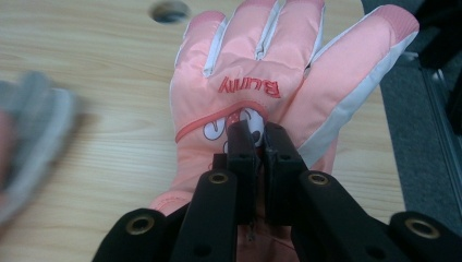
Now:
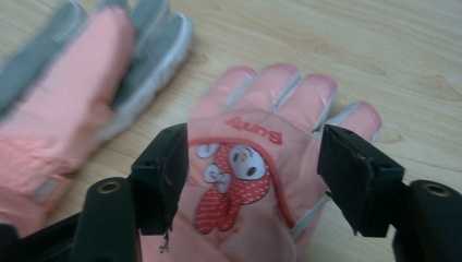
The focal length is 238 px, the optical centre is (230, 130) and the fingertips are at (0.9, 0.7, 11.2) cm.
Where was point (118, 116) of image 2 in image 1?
[13, 196]
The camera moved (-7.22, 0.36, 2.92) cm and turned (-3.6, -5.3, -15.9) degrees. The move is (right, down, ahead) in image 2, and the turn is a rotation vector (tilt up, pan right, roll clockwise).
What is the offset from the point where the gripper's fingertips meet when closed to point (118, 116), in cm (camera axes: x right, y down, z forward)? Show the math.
Match in image 1: (13, 196)
Lens distortion: small
Corrected for the turn = (13, 196) rotated by (3.6, 5.3, 15.9) degrees = (45, 122)
Parallax in x = 45 - 118 = -73 px
Pixels from centre = 45 - 230 = -185 px
Depth = (focal length * move right - pixels from centre * move ahead) / parallax = (238 * (-7.22) - (-185) * 2.92) / (-73) = (-1718.36 - (-540.2)) / (-73) = -1178.16 / (-73) = 16.1 cm
Right of the camera = (x - centre x) * depth / focal length = (118 - 230) * 16.1 / 238 = -7.6 cm
Down from the camera = (y - centre y) * depth / focal length = (116 - 130) * 16.1 / 238 = -0.9 cm
Offset = (right, down, depth) - fingertips = (-7.6, -0.9, 16.1) - (0.9, 0.7, 11.2) = (-8.5, -1.6, 4.9) cm
Between the fingers? no
